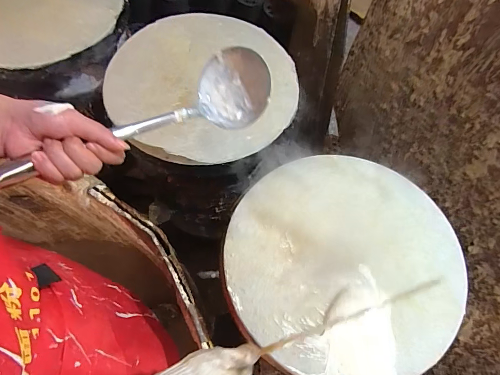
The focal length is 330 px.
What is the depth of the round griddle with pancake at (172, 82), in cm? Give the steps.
Edge pixels: (102, 88), (299, 88)
Actual span ≈ 39.4 cm
Span in the image = 299 − 102 = 197 px
Distance from the camera = focal length × actual span / span in the image = 330 × 39.4 / 197 = 66.0 cm
